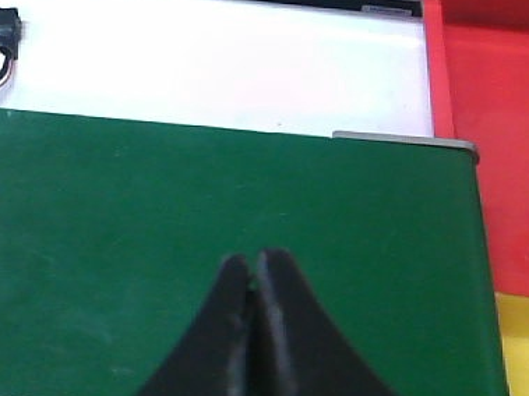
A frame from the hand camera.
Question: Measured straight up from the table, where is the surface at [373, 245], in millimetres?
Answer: 67

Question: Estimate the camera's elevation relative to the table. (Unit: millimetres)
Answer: 365

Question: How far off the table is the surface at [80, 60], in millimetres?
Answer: 0

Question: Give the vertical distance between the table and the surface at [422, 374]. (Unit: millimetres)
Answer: 67

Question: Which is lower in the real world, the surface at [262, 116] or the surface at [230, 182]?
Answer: surface at [262, 116]

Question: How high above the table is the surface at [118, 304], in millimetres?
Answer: 67

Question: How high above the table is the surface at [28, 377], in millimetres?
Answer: 68

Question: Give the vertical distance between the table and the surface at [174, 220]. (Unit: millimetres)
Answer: 67

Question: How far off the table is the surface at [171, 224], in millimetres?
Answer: 67

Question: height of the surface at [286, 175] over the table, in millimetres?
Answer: 68

